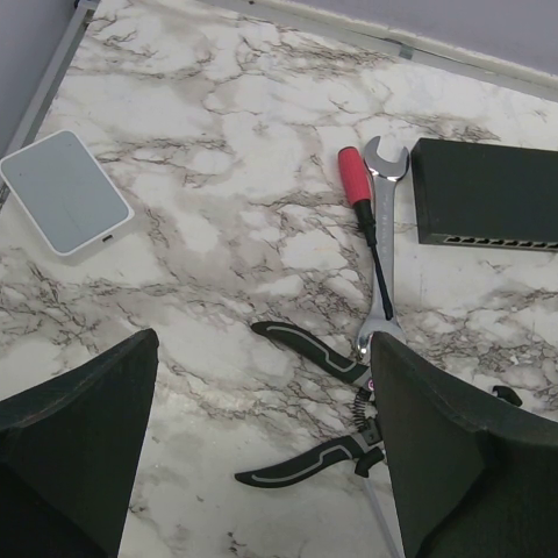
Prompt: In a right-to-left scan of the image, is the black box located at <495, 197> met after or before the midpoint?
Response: before

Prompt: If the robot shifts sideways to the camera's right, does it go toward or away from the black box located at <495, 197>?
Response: toward

